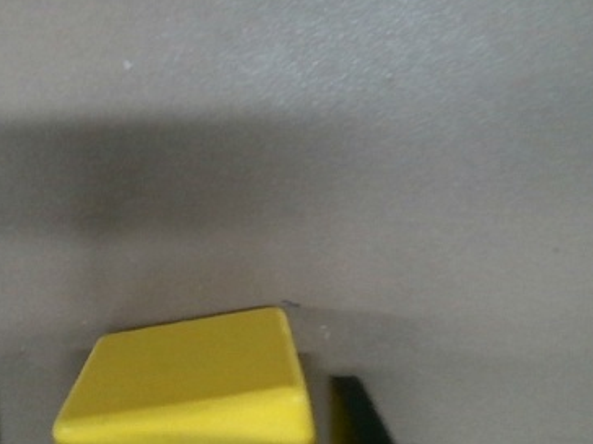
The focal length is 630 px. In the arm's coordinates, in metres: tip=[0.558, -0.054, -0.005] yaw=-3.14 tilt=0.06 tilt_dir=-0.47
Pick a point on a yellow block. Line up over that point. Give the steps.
Yellow block: at (184, 431)
Going straight down, the gripper lands at: (162, 395)
Gap right in the image ≈ 0.009 m
Gap up in the image ≈ 0.014 m (as if seen from straight overhead; perspective puts the point's pixel below the landing spot)
Image right, in the arm's axes = (cos(yaw), sin(yaw)) = (cos(-3.14), sin(-3.14)) = (-1.000, -0.002)
Image up, in the arm's axes = (-sin(yaw), cos(yaw)) = (0.002, -1.000)
Move = gap right * image right + gap up * image up = 0.009 * (-1.000, -0.002) + 0.014 * (0.002, -1.000) = (-0.009, -0.014) m
Goal = tip + move = (0.558, -0.054) + (-0.009, -0.014) = (0.549, -0.068) m
Distance to move = sqrt((-0.009)^2 + (-0.014)^2) = 0.017 m
Lined up before the move (within 0.02 m)? 0.017 < 0.02, so yes
